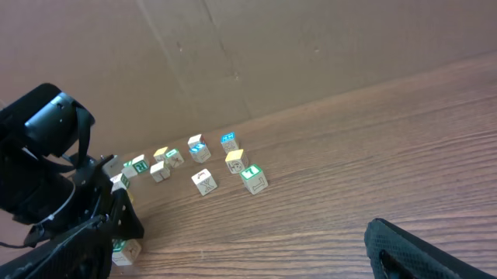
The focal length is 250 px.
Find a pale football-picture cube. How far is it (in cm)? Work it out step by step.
Location: (203, 178)
Opposite edges: (198, 172), (210, 190)
Span in the image = √((210 − 198)² + (190 − 172)²) = 22 px
Real span ≈ 3.8 cm
Distance from the camera = focal length × real span ÷ span in the image = 250 × 3.8 ÷ 22 = 43.2 cm
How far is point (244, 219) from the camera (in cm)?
35.5
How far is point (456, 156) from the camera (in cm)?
31.0
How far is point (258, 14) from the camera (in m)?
0.528
